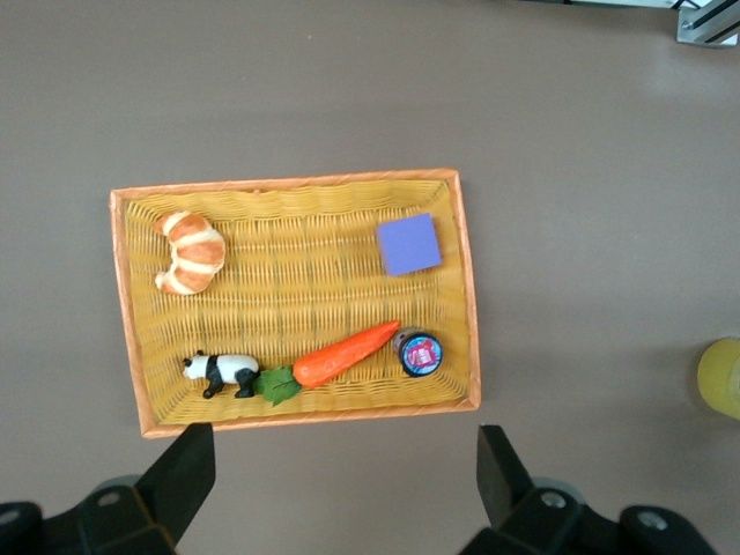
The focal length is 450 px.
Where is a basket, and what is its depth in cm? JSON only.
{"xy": [302, 282], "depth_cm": 56.8}
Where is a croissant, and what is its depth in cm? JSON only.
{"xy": [197, 243], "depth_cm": 51.2}
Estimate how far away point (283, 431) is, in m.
0.578
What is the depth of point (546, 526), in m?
0.095
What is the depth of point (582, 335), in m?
0.599
